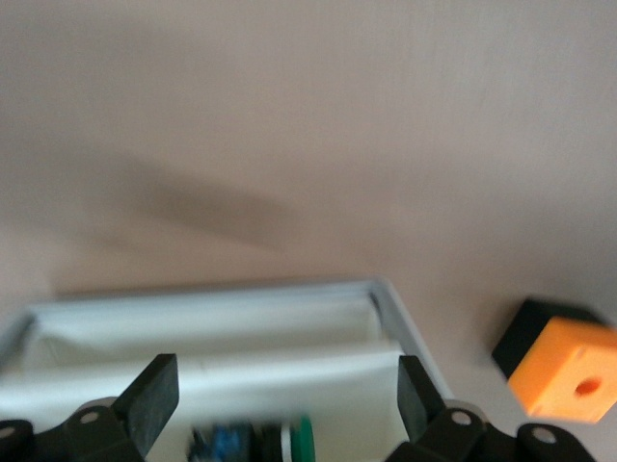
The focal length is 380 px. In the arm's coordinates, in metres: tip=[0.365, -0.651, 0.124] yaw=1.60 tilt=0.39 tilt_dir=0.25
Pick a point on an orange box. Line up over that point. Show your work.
Orange box: at (564, 379)
Where the gripper would land: (280, 238)
Offset right in the image ≈ 0.216 m
Offset up in the image ≈ -0.108 m
Image right, in the arm's axes = (cos(yaw), sin(yaw)) = (cos(1.60), sin(1.60)) = (-0.029, 1.000)
Image up, in the arm's axes = (-sin(yaw), cos(yaw)) = (-1.000, -0.029)
Move = offset right × image right + offset up × image up = 0.216 × (-0.029, 1.000) + (-0.108) × (-1.000, -0.029) = (0.102, 0.219) m
Goal = tip + move = (0.365, -0.651) + (0.102, 0.219) = (0.467, -0.432) m
Length of the move = √(0.102² + 0.219²) = 0.242 m
Lined up to begin with (within 0.02 m)? 0.242 ≥ 0.02, so no
